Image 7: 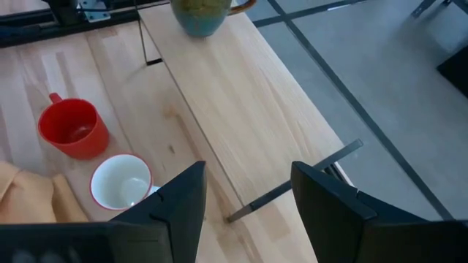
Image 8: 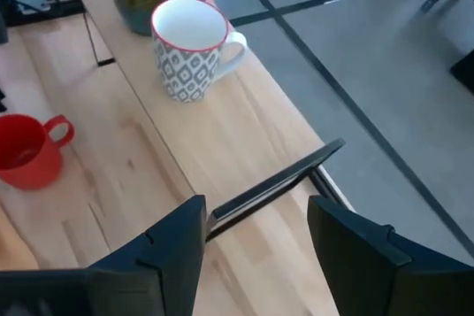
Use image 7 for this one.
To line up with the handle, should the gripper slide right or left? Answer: Left
